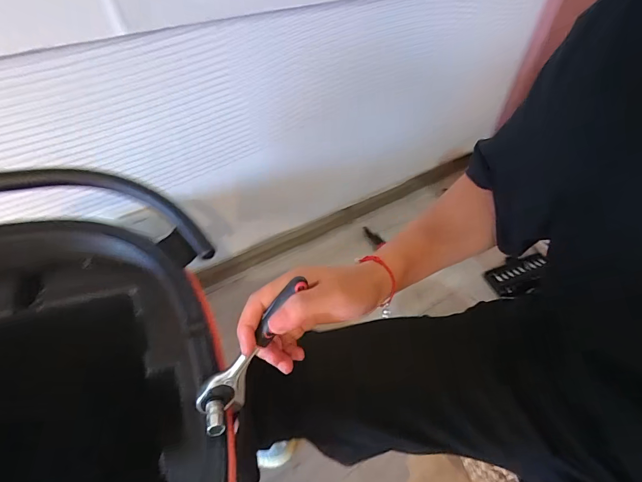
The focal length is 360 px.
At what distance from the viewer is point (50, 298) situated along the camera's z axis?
1.125 ft

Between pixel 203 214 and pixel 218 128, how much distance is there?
0.22m

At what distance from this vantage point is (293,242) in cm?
116.0

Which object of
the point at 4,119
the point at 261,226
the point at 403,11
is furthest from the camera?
the point at 261,226

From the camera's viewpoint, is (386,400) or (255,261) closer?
(386,400)

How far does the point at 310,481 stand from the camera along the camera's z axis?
0.78 m

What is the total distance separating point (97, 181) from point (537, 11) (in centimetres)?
129.0

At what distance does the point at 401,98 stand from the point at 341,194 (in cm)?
34.3

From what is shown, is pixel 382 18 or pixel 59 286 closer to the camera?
pixel 59 286

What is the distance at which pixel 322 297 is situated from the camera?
28.1cm

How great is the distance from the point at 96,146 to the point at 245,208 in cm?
37.0

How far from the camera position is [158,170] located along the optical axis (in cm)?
77.7

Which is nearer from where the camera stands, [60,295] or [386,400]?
[60,295]

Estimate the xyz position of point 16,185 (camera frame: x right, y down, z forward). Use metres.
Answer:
(-0.303, -0.056, 0.369)

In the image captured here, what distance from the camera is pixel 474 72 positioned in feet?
3.81

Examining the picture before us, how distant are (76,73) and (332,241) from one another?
0.83 metres

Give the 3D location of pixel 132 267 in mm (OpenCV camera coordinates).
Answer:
(-191, 26, 374)

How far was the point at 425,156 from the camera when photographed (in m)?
1.31

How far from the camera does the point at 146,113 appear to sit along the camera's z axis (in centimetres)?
69.3

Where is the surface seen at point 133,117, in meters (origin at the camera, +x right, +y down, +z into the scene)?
(-0.350, -0.230, 0.685)

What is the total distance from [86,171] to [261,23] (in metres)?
0.46

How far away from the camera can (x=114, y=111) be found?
2.169ft

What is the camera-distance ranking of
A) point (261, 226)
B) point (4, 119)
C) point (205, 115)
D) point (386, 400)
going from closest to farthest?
1. point (386, 400)
2. point (4, 119)
3. point (205, 115)
4. point (261, 226)
